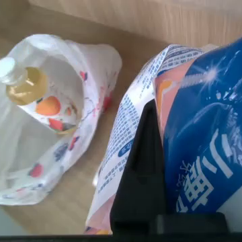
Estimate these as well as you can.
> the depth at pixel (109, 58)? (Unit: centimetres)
43.8 centimetres
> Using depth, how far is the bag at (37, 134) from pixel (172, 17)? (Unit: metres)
0.373 metres
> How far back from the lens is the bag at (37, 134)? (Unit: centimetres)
49.5 centimetres
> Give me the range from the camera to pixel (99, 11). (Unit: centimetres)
56.8 centimetres
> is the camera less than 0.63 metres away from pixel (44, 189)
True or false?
true
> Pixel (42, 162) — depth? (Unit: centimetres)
45.2 centimetres
